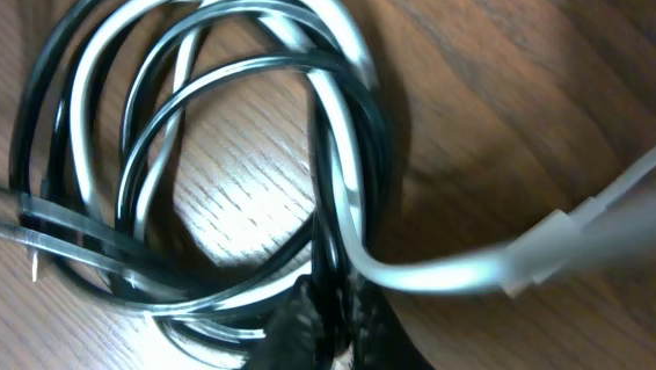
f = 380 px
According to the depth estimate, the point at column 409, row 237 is 0.102m from the camera.
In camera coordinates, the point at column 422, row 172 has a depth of 0.100m.
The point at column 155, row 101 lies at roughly 0.111m from the camera.
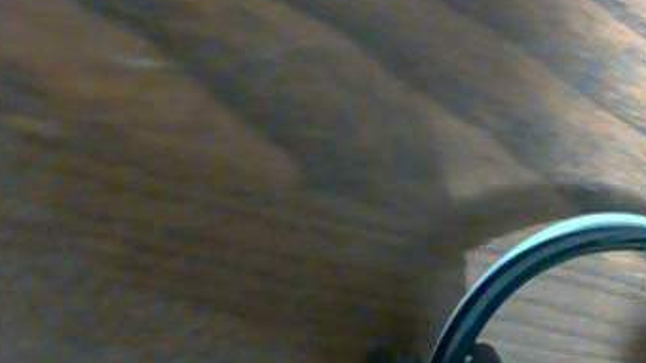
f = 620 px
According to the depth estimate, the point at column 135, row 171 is 0.080m from the camera.
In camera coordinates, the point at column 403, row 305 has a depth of 0.097m.
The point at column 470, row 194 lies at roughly 0.096m from the camera.
